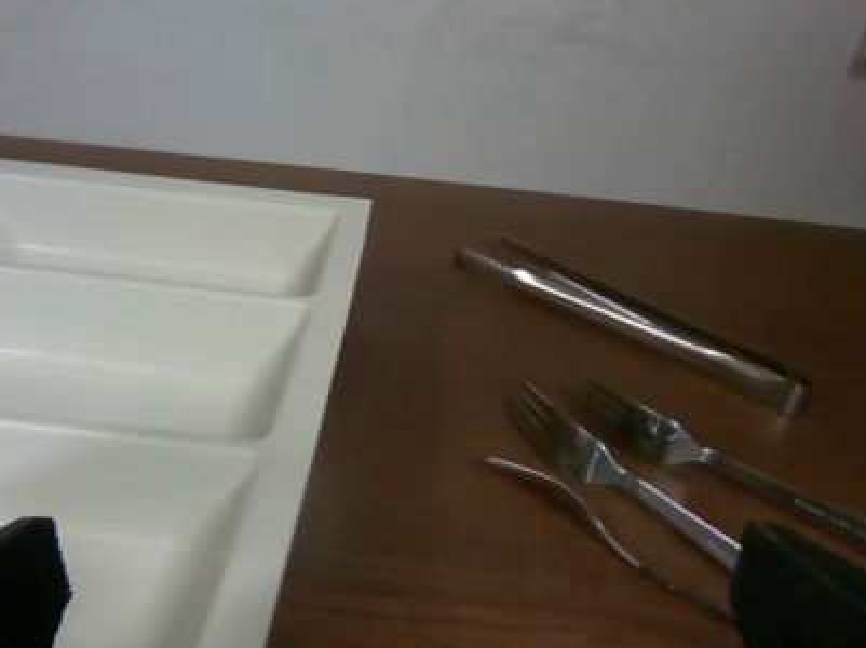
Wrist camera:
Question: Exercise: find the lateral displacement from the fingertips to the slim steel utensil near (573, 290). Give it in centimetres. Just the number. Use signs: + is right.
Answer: 11.6

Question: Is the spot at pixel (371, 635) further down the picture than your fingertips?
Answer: yes

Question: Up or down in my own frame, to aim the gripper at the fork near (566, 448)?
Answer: down

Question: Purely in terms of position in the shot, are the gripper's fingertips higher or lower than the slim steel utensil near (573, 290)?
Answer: lower

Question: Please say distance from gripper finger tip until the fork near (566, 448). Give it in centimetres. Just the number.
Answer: 25.8

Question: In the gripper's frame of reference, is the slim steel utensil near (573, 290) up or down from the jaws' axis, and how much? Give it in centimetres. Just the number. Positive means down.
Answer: 11.4

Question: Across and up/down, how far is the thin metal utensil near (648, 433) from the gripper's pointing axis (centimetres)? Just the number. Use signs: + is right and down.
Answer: 12.5, 13.2

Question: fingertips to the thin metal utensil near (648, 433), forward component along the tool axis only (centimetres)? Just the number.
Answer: 21.4

